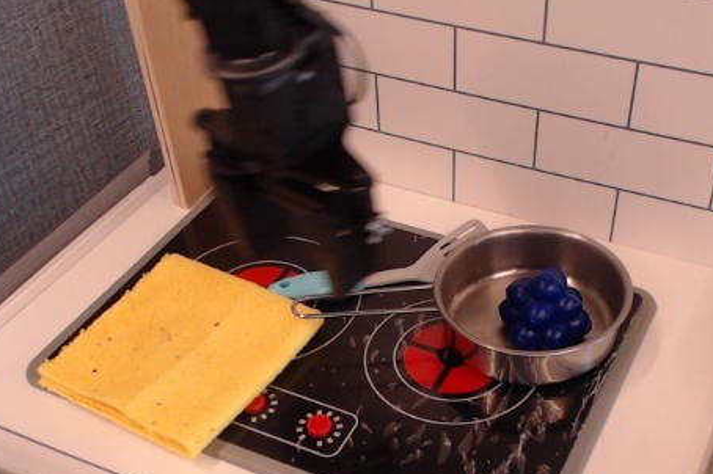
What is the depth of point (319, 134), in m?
0.41
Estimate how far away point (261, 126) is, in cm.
38.6
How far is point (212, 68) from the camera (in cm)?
36.6
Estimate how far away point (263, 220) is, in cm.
46.2
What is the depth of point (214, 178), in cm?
43.1
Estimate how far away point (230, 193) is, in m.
0.44
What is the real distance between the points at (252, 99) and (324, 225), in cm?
5.7
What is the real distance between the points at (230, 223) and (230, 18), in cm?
11.5
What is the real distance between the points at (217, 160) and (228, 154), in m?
0.007
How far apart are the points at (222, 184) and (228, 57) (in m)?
0.07
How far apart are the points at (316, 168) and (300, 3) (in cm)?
6.4
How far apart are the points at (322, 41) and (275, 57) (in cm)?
2.8
